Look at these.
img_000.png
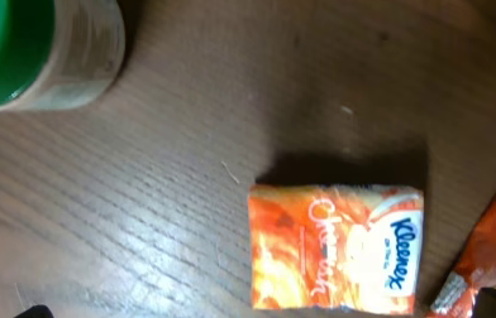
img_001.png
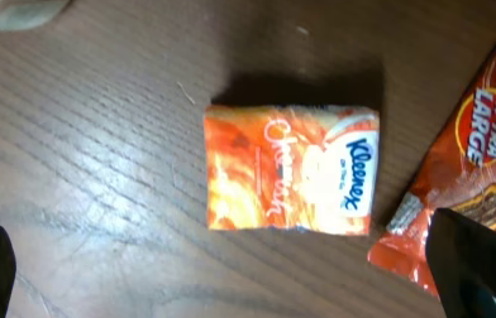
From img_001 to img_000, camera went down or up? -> up
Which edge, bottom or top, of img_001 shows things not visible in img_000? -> bottom
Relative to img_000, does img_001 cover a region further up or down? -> down
